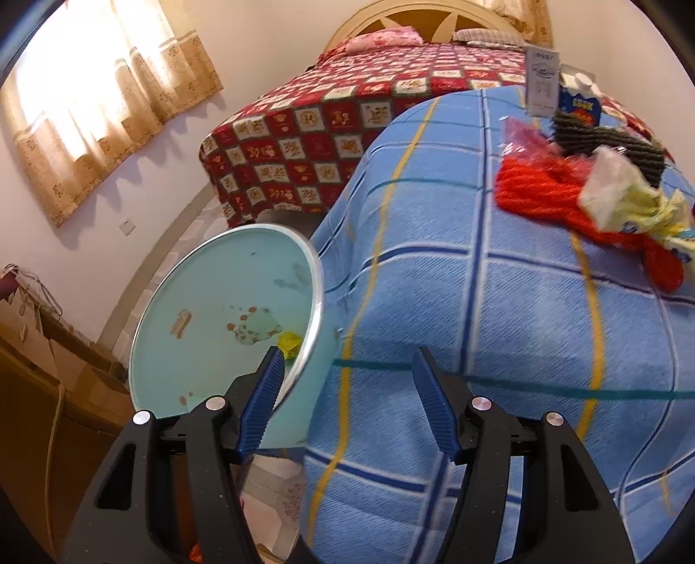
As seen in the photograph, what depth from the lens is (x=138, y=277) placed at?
126.0 centimetres

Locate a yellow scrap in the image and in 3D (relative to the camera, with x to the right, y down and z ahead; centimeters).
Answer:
[290,341], at (-8.0, 7.8, 36.3)

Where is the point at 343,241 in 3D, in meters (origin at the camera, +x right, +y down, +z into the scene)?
(-0.007, -0.066, 0.395)

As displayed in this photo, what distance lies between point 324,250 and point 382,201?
0.263 metres

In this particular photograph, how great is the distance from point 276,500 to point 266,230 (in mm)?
730

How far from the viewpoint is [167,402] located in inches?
8.06

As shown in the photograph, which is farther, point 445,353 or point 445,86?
point 445,86

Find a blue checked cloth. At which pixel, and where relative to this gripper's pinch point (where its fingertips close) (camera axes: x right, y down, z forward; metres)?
(500, 330), offset (0.080, -0.011, -0.007)

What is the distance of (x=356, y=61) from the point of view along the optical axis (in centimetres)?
108.9

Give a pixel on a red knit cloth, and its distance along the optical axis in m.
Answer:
(565, 195), 0.140 m

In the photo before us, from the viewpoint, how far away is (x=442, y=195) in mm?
189

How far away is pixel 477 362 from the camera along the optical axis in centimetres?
12.8

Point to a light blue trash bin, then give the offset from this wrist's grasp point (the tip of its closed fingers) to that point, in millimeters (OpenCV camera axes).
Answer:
(209, 330), offset (-179, 23, 179)

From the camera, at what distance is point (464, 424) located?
6.7cm

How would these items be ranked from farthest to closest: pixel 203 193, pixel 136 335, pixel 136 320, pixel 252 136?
pixel 203 193
pixel 136 320
pixel 252 136
pixel 136 335

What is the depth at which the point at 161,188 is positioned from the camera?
132.4cm

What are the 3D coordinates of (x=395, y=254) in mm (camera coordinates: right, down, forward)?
(32, -21, 178)

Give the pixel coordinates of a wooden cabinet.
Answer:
(39, 391)

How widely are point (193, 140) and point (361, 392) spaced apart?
6.601 ft

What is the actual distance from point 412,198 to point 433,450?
175mm

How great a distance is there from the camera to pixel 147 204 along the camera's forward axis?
4.085 ft

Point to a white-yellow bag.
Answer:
(626, 200)

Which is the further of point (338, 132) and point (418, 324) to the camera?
point (338, 132)
